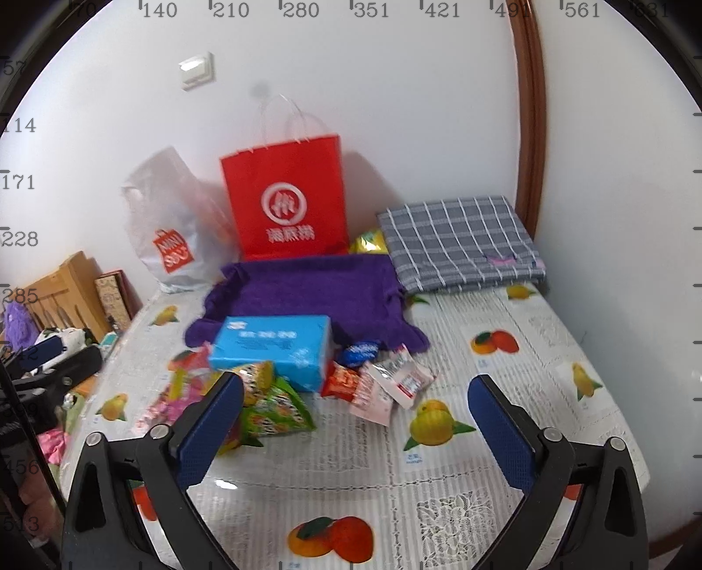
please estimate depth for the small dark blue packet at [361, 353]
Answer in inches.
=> approx. 13.5 inches
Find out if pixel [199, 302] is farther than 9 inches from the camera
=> yes
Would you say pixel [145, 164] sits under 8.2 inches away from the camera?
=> no
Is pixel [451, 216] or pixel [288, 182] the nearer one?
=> pixel [288, 182]
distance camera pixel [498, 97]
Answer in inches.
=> approx. 17.9 inches
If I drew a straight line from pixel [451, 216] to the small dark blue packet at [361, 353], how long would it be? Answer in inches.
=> approx. 15.6 inches
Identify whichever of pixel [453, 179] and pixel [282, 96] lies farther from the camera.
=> pixel [453, 179]
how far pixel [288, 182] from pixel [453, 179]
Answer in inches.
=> approx. 15.4 inches
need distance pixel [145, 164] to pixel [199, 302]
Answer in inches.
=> approx. 12.3 inches
